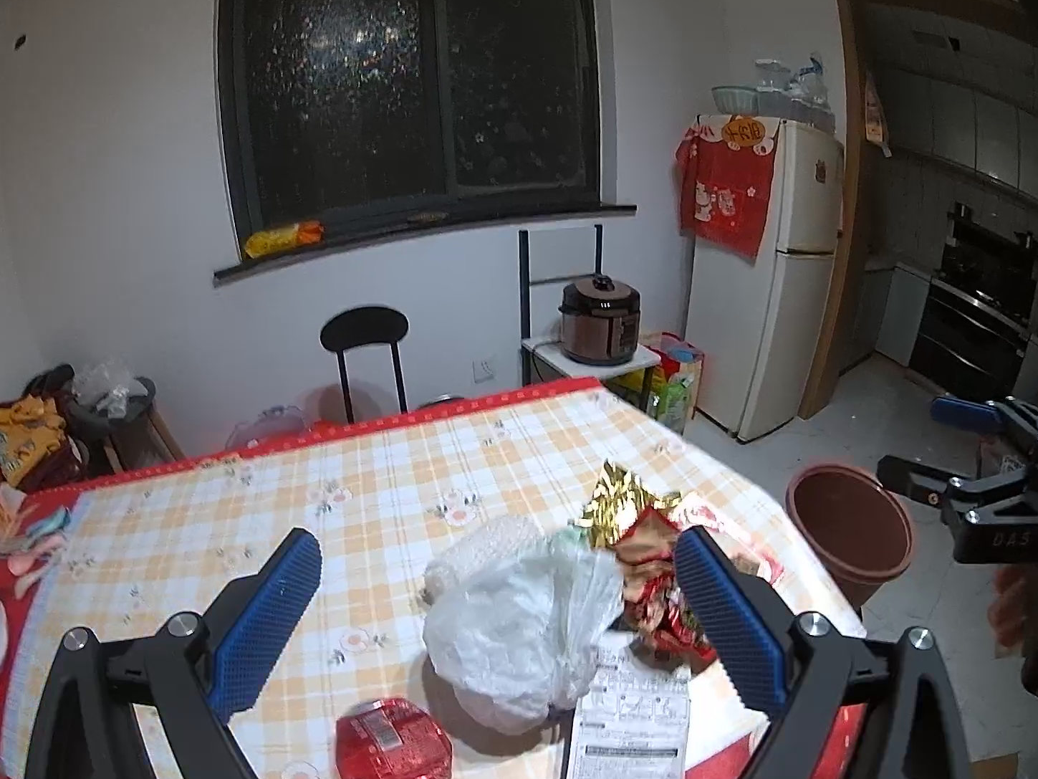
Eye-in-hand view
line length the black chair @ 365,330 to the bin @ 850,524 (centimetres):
122.4
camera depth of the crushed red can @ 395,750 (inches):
10.7
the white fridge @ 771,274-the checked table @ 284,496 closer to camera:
checked table
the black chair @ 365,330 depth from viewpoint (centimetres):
115.1
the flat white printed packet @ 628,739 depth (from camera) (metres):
0.274
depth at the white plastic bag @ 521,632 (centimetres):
28.0
